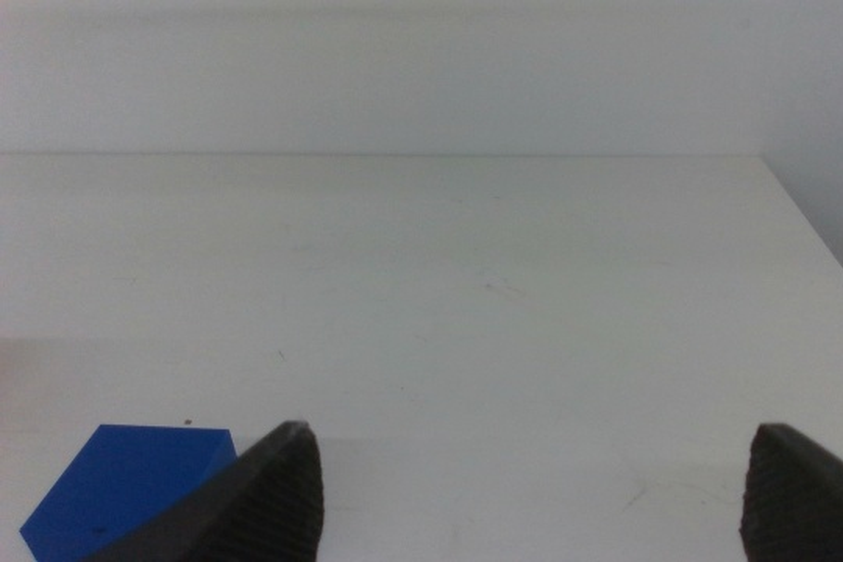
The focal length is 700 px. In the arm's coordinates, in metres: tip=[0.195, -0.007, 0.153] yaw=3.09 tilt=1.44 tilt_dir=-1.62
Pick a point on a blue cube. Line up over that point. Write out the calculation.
Blue cube: at (133, 487)
Spot straight below the gripper: below the image
Offset right in the image ≈ -0.131 m
Offset up in the image ≈ 0.089 m
Image right, in the arm's axes = (cos(yaw), sin(yaw)) = (cos(3.09), sin(3.09)) = (-0.999, 0.052)
Image up, in the arm's axes = (-sin(yaw), cos(yaw)) = (-0.052, -0.999)
Move = offset right × image right + offset up × image up = -0.131 × (-0.999, 0.052) + 0.089 × (-0.052, -0.999) = (0.126, -0.096) m
Target = tip + move = (0.195, -0.007) + (0.126, -0.096) = (0.321, -0.103) m
Distance to move = √(0.126² + (-0.096)²) = 0.158 m
Lined up before moving (within 0.02 m)? 0.158 ≥ 0.02, so no
